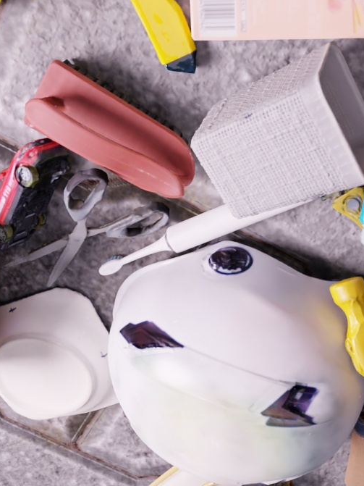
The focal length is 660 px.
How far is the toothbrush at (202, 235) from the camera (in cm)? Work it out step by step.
Edges: (98, 271), (309, 200)
Physical span parallel to the image plane ~ 20.2 cm
Span in pixels = sqrt((309 - 98)**2 + (271 - 200)**2) = 223 px
Depth = focal length * physical span / span in pixels = 660 * 20.2 / 223 = 59.8 cm
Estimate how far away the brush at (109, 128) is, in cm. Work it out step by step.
Edges: (37, 89), (192, 181)
Physical span parallel to the image plane ~ 14.7 cm
Span in pixels = sqrt((192 - 37)**2 + (181 - 89)**2) = 180 px
Depth = focal length * physical span / span in pixels = 660 * 14.7 / 180 = 53.9 cm
